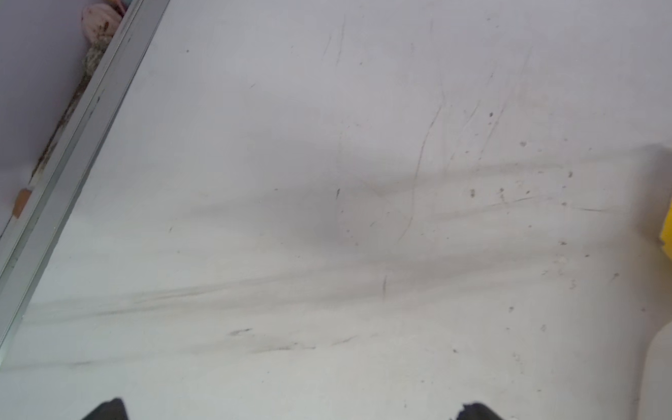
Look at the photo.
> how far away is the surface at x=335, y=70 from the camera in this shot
297mm, roughly.
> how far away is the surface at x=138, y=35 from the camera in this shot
315mm, roughly.
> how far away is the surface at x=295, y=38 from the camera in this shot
306mm, roughly.
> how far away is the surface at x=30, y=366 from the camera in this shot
224mm, roughly.
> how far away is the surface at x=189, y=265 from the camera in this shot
247mm, roughly.
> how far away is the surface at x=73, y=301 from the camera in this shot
238mm, roughly.
